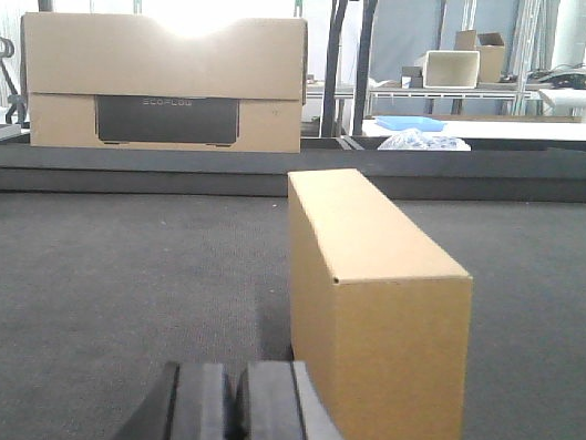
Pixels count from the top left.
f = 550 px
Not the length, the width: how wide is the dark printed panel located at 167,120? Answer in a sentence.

For the dark printed panel located at 167,120, the width is 7.4 centimeters.

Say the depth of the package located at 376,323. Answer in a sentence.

The camera is separated from the package located at 376,323 by 21.7 centimeters.

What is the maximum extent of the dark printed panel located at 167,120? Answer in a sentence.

Measured along its longest side, the dark printed panel located at 167,120 is about 24.0 centimeters.

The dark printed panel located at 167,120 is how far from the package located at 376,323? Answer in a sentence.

The package located at 376,323 and the dark printed panel located at 167,120 sit about 77.7 centimeters from each other.

